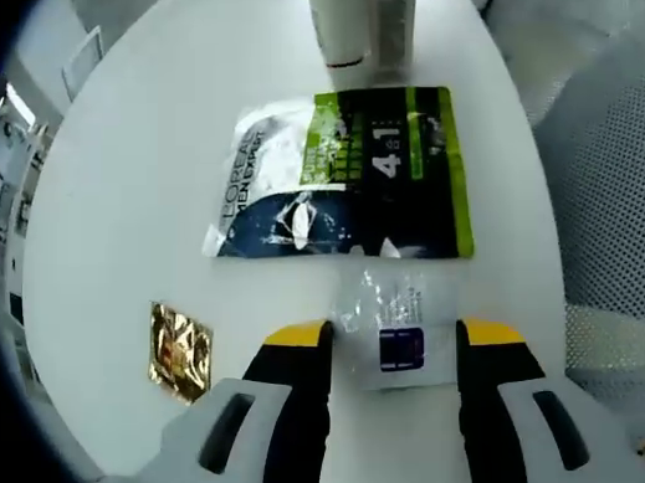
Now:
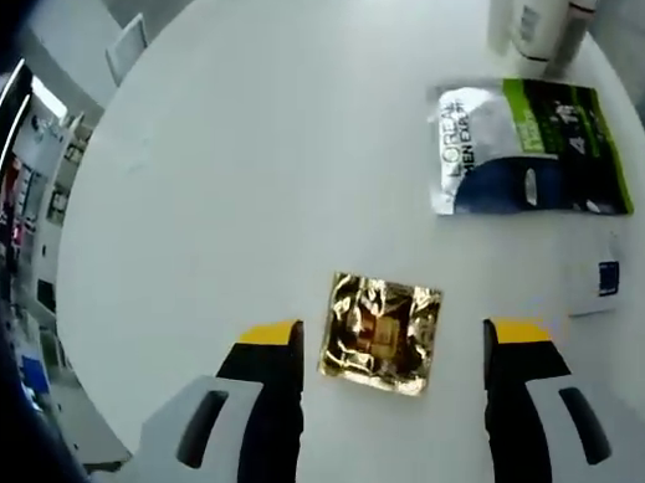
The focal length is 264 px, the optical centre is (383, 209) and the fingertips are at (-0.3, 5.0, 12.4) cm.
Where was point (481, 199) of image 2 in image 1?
[248, 241]
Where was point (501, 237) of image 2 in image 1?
[269, 283]
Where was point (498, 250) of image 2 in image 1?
[262, 297]
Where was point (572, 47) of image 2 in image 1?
[397, 39]
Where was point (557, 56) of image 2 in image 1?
[380, 54]
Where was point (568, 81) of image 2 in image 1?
[408, 82]
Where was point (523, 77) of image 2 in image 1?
[340, 89]
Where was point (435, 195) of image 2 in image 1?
[209, 237]
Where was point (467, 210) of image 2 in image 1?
[233, 253]
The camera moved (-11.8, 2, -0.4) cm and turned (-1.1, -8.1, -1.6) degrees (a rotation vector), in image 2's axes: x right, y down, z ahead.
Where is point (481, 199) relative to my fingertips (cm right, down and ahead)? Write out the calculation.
Match in image 1: (248, 241)
Lens distortion: too large to triangulate
Estimated depth ≈ 15.1 cm
Right of the camera ≈ 5.9 cm
Down from the camera ≈ -0.6 cm
From the fingertips = (right, down, depth) - fingertips = (5.9, -0.6, 15.1) - (-0.3, 5.0, 12.4) = (6.2, -5.6, 2.7) cm
If I closed now, would that point be between the fingertips? no
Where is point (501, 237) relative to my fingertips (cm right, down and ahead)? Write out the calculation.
Match in image 1: (269, 283)
Lens distortion: too large to triangulate
Estimated depth ≈ 14.4 cm
Right of the camera ≈ 6.9 cm
Down from the camera ≈ 1.7 cm
From the fingertips = (right, down, depth) - fingertips = (6.9, 1.7, 14.4) - (-0.3, 5.0, 12.4) = (7.2, -3.3, 2.0) cm
If I closed now, would that point be between the fingertips? no
